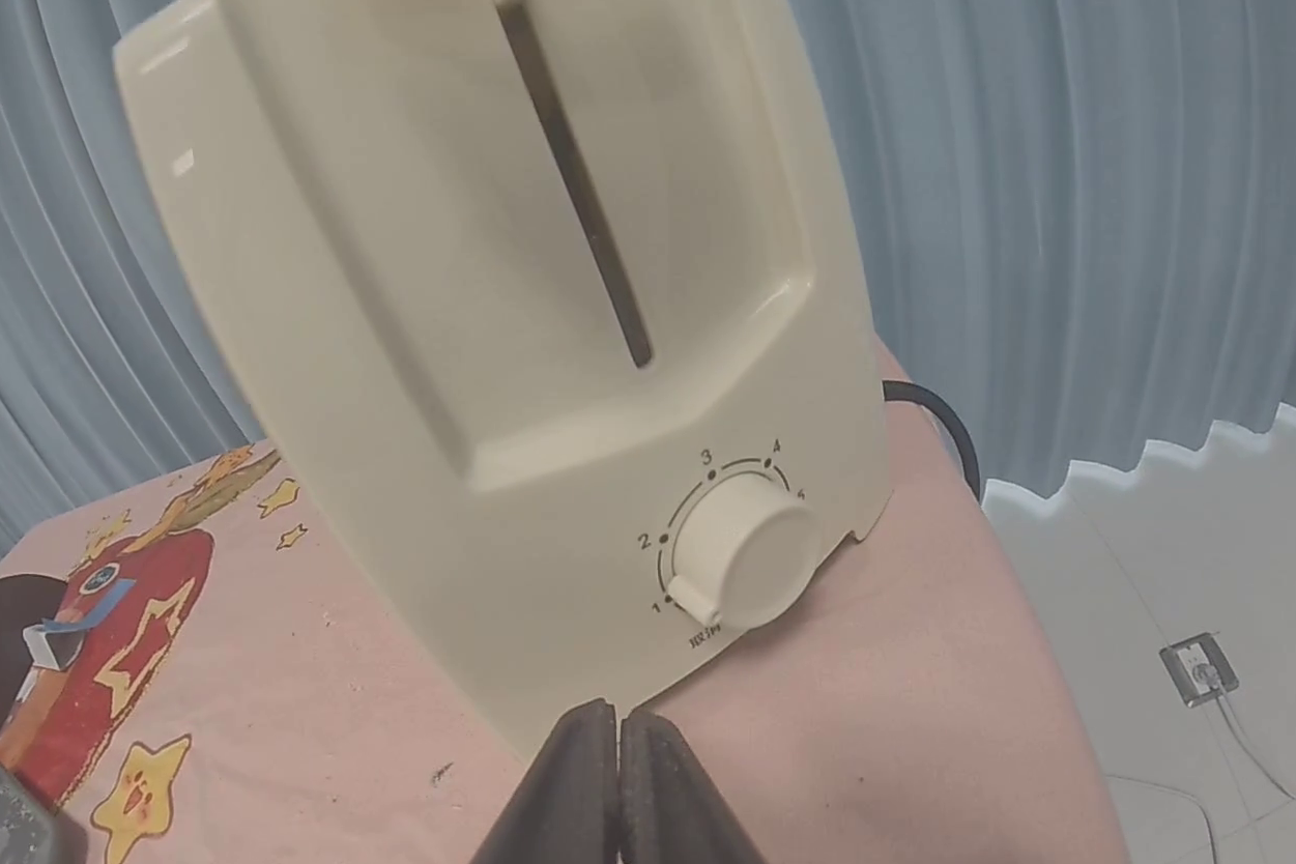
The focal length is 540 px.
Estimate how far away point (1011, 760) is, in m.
0.084
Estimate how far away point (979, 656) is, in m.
0.105
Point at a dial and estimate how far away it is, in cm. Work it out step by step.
Position in the image: (729, 563)
Edge pixels: (697, 620), (787, 490)
Apparent span = √((787 − 697)² + (620 − 490)²) = 158 px
Actual span ≈ 2.9 cm
Depth = focal length × actual span / apparent span = 540 × 2.9 / 158 = 9.9 cm
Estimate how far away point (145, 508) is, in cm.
41.2
